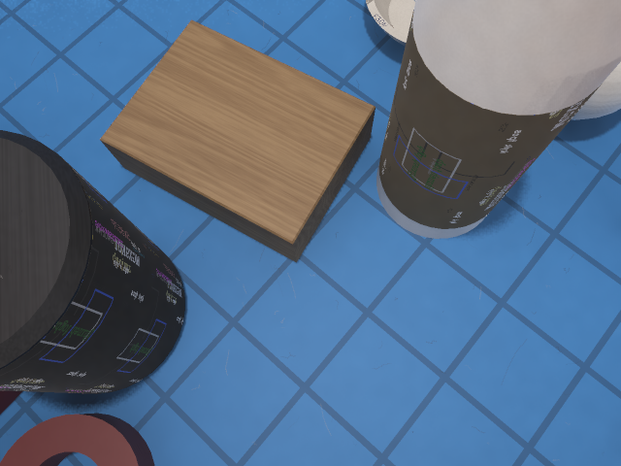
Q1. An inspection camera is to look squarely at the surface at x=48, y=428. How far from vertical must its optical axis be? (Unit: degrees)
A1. 0

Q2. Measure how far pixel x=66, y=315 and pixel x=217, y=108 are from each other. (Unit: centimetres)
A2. 13.1

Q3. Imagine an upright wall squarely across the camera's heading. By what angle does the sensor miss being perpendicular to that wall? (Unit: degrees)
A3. 18

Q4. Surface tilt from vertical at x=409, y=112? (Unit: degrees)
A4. 0

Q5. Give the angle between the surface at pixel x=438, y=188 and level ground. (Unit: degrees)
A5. 90

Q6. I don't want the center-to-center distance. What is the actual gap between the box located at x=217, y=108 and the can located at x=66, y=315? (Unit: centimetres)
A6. 2.7

